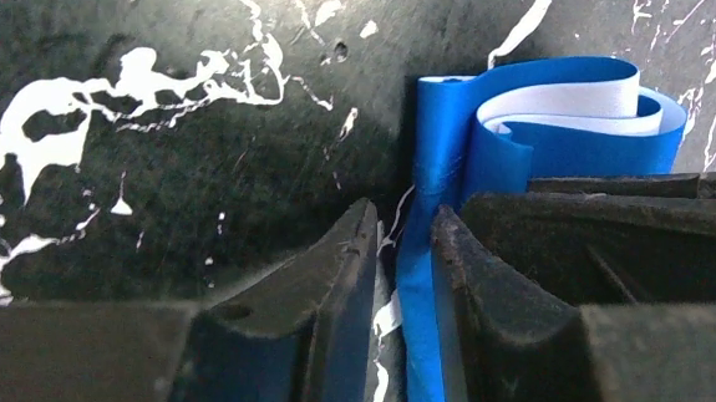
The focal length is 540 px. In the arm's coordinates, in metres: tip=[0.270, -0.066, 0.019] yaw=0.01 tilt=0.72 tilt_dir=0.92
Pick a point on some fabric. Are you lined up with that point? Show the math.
Fabric: pixel (557, 117)
Spot straight below the gripper: (391, 206)
Offset right in the picture: about 0.040 m
Offset up in the picture: about 0.026 m
Picture right, in the arm's axes = (cos(yaw), sin(yaw)) = (cos(0.01), sin(0.01)) = (1.000, 0.010)
Picture up, in the arm's axes = (-sin(yaw), cos(yaw)) = (-0.010, 1.000)
Move = offset right * picture right + offset up * picture up = 0.040 * (1.000, 0.010) + 0.026 * (-0.010, 1.000) = (0.040, 0.026) m
Target = tip + move = (0.270, -0.066) + (0.040, 0.026) = (0.310, -0.040) m
Length of the move = sqrt(0.040^2 + 0.026^2) = 0.048 m
Lined up (within 0.02 m)? 0.048 >= 0.02, so no
